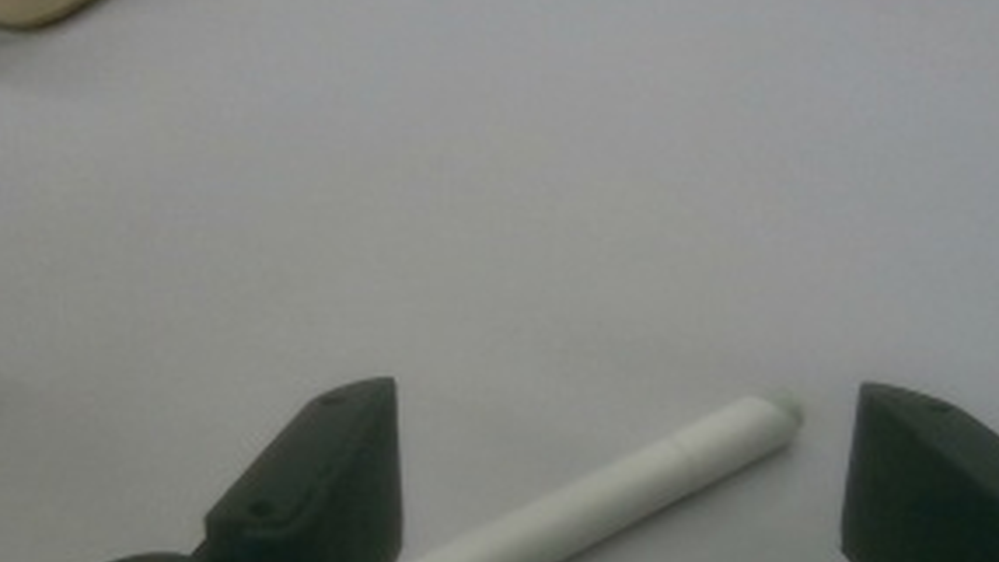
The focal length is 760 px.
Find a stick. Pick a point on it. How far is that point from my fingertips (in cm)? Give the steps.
Where the fingertips would meet: at (614, 421), depth ~ 11.2 cm
Stick: at (585, 504), depth ~ 15.5 cm
Forward = object depth - fingertip depth = 15.5 - 11.2 = 4.3 cm
Right of the fingertips ~ -0.3 cm
Down from the fingertips ~ 1.9 cm
Straight-line distance = sqrt(forward**2 + right**2 + down**2) = sqrt(4.3**2 + (-0.3)**2 + 1.9**2) = 4.7 cm
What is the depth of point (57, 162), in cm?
25.6
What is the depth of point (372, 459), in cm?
8.7
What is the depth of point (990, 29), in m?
0.264
